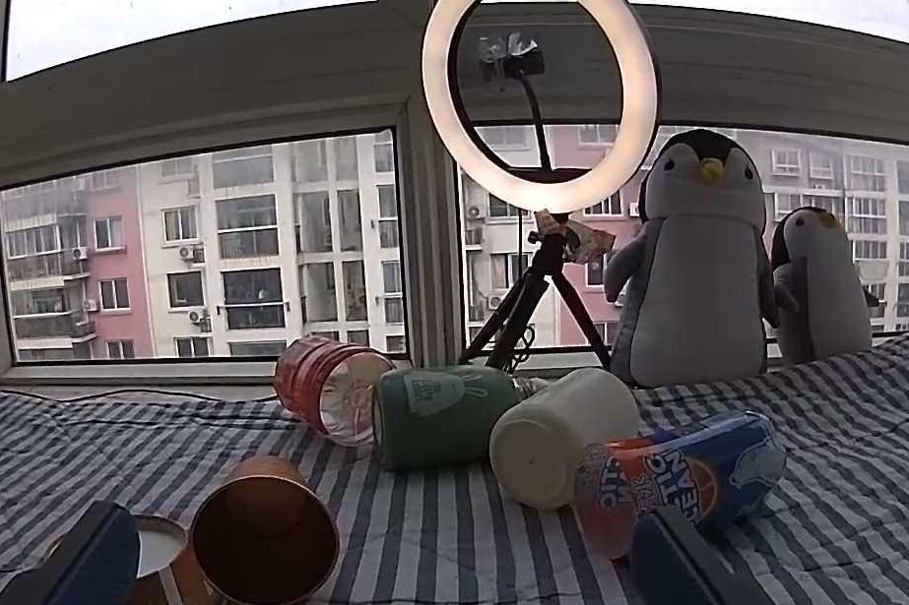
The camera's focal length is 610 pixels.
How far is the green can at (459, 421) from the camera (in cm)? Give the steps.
Actual size ≈ 7.4 cm
Edge pixels: (455, 366), (463, 463)
Apparent size = √((463 - 455)² + (463 - 366)²) = 97 px
Distance = focal length × actual size / apparent size = 610 × 7.4 / 97 = 46.5 cm
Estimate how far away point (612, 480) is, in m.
0.298
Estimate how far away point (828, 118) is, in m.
0.595
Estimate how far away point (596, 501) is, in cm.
31.6
